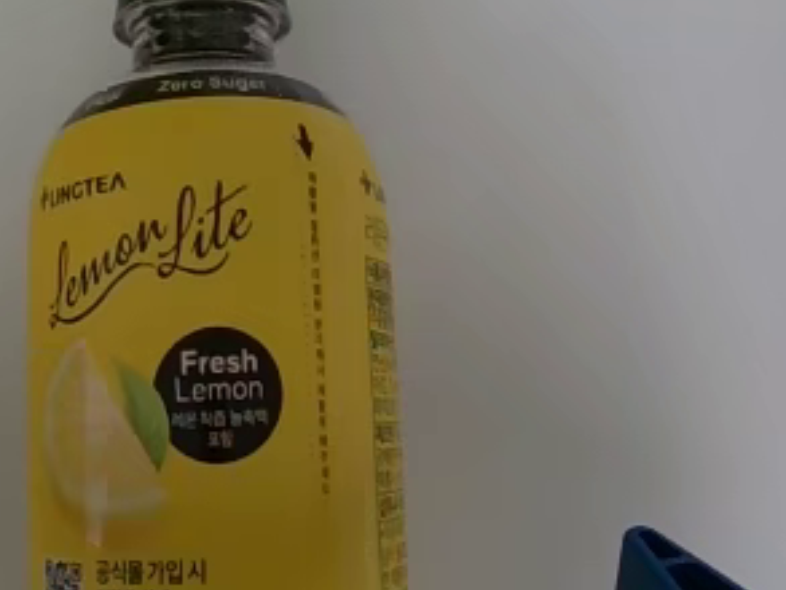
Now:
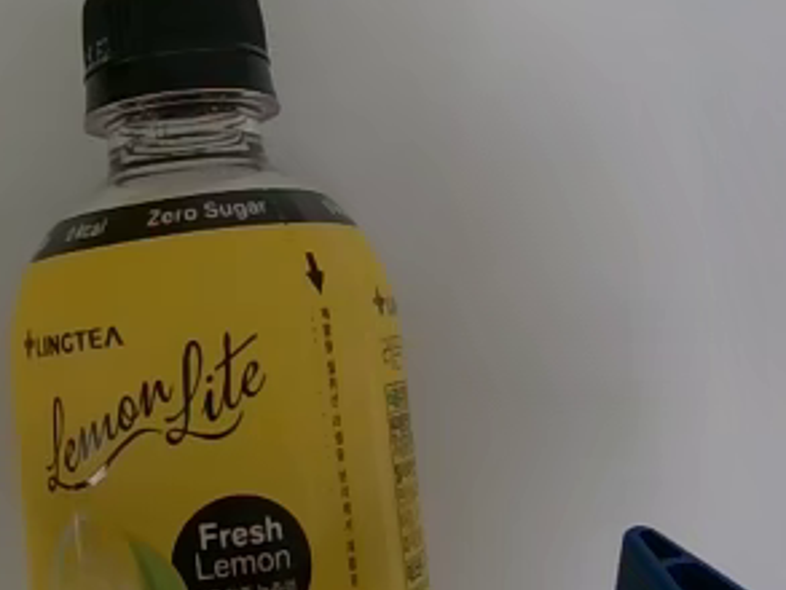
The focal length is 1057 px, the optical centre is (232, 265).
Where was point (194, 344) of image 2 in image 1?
[189, 189]
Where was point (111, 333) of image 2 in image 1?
[116, 178]
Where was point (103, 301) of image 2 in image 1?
[112, 153]
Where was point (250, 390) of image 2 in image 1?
[237, 234]
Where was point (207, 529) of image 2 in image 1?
[188, 356]
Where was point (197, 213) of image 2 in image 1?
[202, 83]
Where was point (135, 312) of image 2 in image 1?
[139, 160]
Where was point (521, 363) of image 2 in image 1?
[513, 297]
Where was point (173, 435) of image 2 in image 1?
[163, 269]
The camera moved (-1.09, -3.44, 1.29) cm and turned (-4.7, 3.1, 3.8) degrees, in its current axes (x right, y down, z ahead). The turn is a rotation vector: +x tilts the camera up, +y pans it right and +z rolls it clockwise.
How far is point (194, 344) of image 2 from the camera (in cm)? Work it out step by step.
Match in image 1: (189, 189)
Lens distortion: small
With the camera's turn undone = (189, 189) rotated by (4.7, -3.1, -3.8) degrees = (123, 106)
Parallax in y = 106 - 344 = -238 px
Pixels from centre = 106 - 265 = -159 px
Depth = (focal length * move down - pixels from centre * move ahead) / parallax = (1057 * (-3.44) - (-159) * 1.29) / (-238) = (-3636.08 - (-205.11)) / (-238) = -3430.97 / (-238) = 14.4 cm
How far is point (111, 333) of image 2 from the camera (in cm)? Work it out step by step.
Match in image 1: (116, 178)
Lens distortion: small
With the camera's turn undone = (116, 178) rotated by (4.7, -3.1, -3.8) degrees = (48, 99)
Parallax in y = 99 - 333 = -234 px
Pixels from centre = 99 - 265 = -166 px
Depth = (focal length * move down - pixels from centre * move ahead) / parallax = (1057 * (-3.44) - (-166) * 1.29) / (-234) = (-3636.08 - (-214.14)) / (-234) = -3421.94 / (-234) = 14.6 cm
